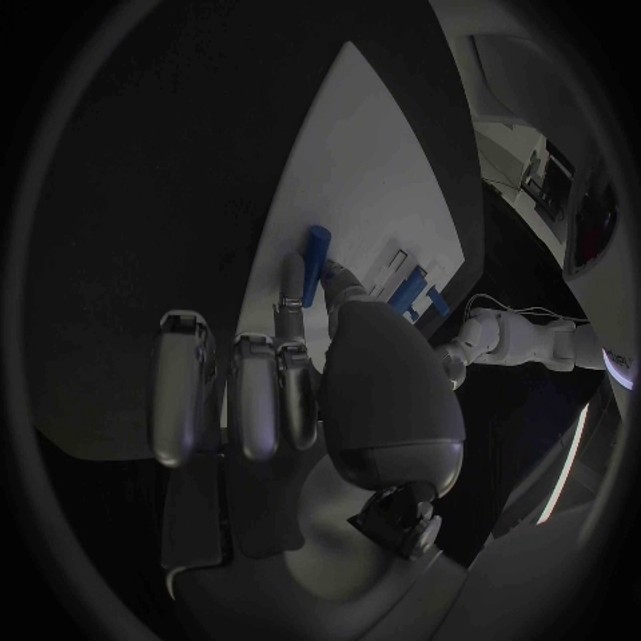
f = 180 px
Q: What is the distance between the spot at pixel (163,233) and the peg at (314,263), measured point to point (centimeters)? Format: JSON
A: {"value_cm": 9.9}
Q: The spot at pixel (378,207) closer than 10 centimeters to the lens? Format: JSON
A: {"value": false}
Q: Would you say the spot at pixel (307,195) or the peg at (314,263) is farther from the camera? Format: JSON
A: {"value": "peg at (314,263)"}
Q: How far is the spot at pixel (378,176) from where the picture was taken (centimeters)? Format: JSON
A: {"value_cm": 11.1}
